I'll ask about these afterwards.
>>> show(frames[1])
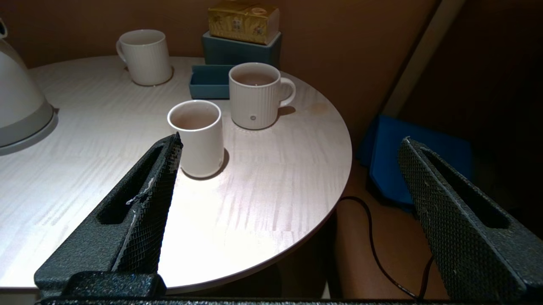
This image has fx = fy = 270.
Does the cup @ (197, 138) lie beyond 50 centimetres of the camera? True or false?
False.
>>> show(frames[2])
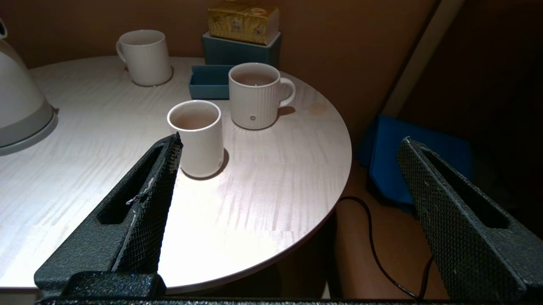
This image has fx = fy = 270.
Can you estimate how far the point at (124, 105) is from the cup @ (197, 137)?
25.8 centimetres.
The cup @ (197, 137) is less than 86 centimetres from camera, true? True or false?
True.
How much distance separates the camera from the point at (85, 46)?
69.0 centimetres.
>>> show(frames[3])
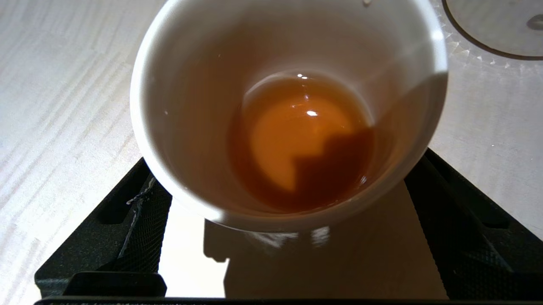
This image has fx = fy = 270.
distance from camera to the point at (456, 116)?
14.7 centimetres.
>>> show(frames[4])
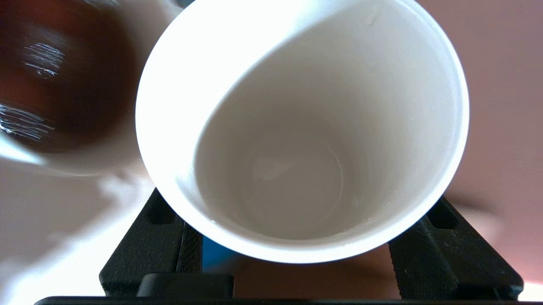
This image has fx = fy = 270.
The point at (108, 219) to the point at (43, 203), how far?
4.1 centimetres.
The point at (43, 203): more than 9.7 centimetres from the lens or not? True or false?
True.
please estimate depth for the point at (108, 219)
20.7 centimetres.
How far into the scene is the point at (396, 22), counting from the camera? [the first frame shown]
58.4 centimetres.
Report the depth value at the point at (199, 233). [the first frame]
36.1 centimetres.
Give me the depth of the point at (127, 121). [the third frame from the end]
49.8 centimetres.
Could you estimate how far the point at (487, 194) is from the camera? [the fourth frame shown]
30.4 centimetres.
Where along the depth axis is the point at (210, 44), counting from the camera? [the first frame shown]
60.2 centimetres.
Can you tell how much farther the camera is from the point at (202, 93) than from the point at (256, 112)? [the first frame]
7.4 centimetres.
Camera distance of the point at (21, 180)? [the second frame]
39.9 centimetres.
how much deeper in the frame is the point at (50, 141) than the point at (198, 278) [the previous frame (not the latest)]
3.0 centimetres.
